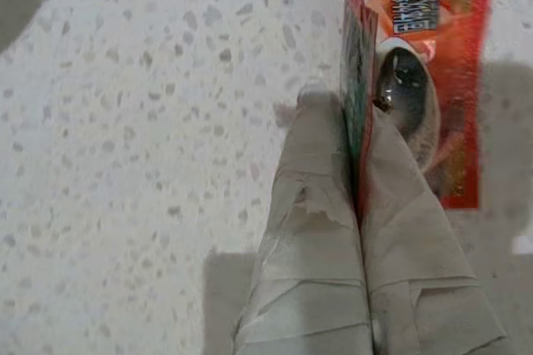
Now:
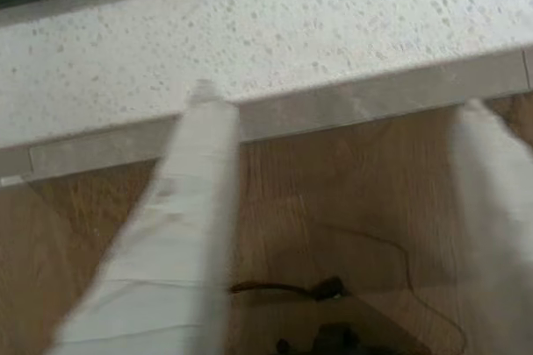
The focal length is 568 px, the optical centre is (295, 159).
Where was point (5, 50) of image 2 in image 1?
out of view
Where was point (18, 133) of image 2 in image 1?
out of view
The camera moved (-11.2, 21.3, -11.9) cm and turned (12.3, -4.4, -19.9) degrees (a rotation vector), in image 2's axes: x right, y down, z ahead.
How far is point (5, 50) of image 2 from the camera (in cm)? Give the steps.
Match in image 1: out of view, so can't triangulate
Depth ≈ 34.8 cm
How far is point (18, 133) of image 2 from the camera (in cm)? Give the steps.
Match in image 1: out of view, so can't triangulate
Depth ≈ 35.1 cm
